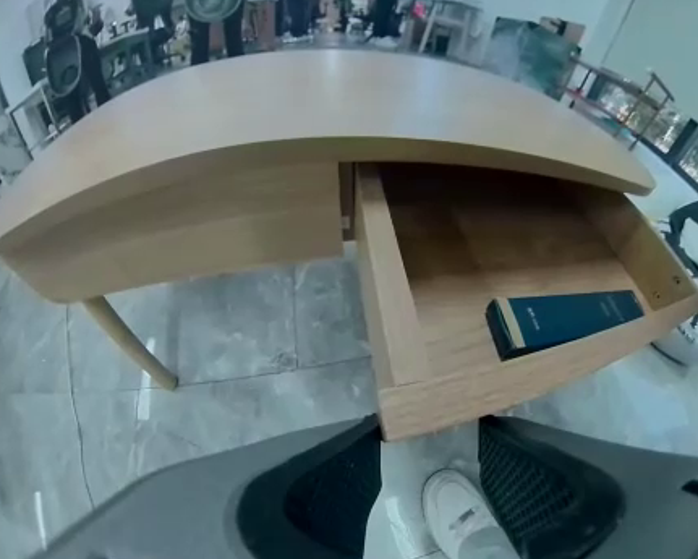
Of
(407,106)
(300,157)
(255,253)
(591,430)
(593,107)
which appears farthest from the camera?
(593,107)

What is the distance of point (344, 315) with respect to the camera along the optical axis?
0.567 m

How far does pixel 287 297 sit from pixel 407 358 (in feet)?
1.806

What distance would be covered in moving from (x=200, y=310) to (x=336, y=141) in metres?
0.618

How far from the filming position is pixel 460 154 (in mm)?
135

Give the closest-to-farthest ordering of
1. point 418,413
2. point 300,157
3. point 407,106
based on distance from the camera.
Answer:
point 418,413
point 300,157
point 407,106

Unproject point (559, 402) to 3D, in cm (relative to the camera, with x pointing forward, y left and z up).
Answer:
(38.1, -46.4, -28.8)

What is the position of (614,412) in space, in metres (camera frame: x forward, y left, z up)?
(0.327, -0.644, -0.343)

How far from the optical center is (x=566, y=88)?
1051 mm

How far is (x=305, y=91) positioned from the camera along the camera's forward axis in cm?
18.5

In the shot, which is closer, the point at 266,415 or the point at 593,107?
the point at 266,415

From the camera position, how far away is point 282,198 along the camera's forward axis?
0.178m

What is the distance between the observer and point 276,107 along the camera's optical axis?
160 mm

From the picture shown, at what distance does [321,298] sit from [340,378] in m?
0.197

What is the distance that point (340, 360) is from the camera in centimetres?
50.3

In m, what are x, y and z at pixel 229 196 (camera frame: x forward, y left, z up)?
(0.169, 0.084, 0.056)

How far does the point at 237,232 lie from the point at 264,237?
22mm

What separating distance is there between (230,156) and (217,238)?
0.091 m

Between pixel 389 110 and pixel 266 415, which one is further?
pixel 266 415

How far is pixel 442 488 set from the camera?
0.986 ft

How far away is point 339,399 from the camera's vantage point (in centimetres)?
45.5

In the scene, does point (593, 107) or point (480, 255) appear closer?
point (480, 255)

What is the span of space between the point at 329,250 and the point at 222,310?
476 mm
